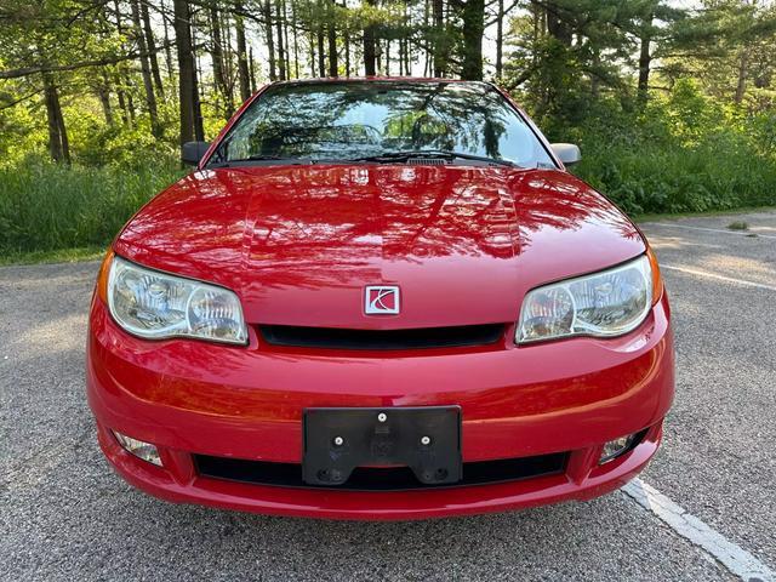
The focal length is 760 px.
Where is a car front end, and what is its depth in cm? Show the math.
Pixel: (378, 338)
Endpoints: (92, 338), (669, 338)
Apparent size = 669 - 92 = 577 px
Physical size ≈ 139.3 cm
Depth = focal length × physical size / apparent size = 760 × 139.3 / 577 = 183.5 cm
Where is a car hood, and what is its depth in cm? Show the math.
Pixel: (380, 238)
Endpoints: (118, 238), (642, 241)
Apparent size = √((642 - 118)² + (241 - 238)²) = 524 px
Physical size ≈ 138.9 cm
Depth = focal length × physical size / apparent size = 760 × 138.9 / 524 = 201.5 cm
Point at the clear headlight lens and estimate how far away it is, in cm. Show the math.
Pixel: (172, 306)
Endpoints: (107, 289), (244, 325)
Apparent size = √((244 - 107)² + (325 - 289)²) = 142 px
Physical size ≈ 34.9 cm
Depth = focal length × physical size / apparent size = 760 × 34.9 / 142 = 186.8 cm
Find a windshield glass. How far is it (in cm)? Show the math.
Pixel: (380, 123)
Endpoints: (234, 125), (525, 125)
Apparent size = 525 - 234 = 291 px
Physical size ≈ 117.2 cm
Depth = focal length × physical size / apparent size = 760 × 117.2 / 291 = 306.1 cm
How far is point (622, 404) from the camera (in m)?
1.830
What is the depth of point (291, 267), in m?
1.877
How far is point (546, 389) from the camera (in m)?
1.760
